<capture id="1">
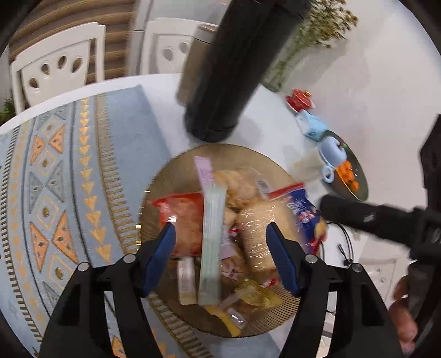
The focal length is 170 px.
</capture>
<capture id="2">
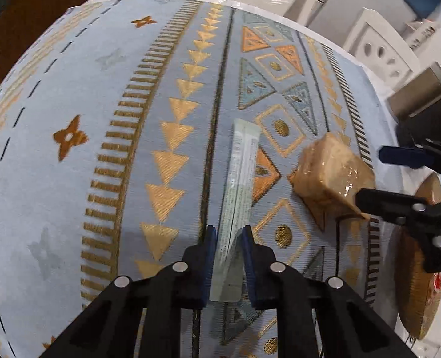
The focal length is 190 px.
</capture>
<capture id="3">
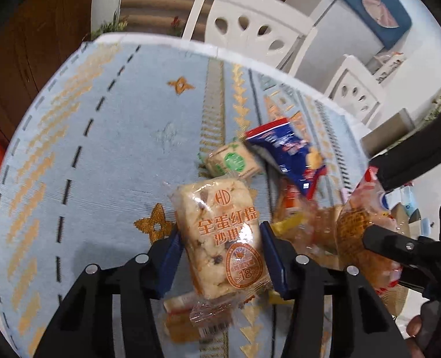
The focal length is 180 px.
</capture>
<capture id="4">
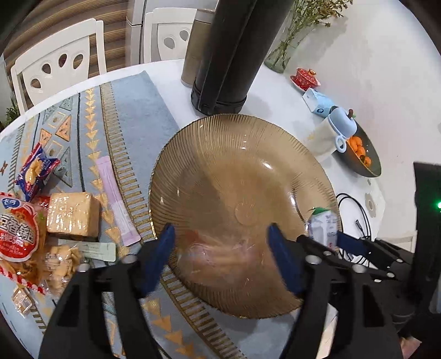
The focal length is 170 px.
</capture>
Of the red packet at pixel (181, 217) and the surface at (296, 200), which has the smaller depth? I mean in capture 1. The red packet at pixel (181, 217).
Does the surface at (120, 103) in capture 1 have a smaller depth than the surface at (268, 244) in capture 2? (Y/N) N.
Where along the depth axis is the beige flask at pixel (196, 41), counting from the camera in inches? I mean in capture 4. Roughly 10.1 inches.
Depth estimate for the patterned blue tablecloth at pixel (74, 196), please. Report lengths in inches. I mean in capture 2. Roughly 4.4 inches.
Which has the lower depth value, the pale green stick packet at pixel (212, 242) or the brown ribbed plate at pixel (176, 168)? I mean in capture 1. The pale green stick packet.
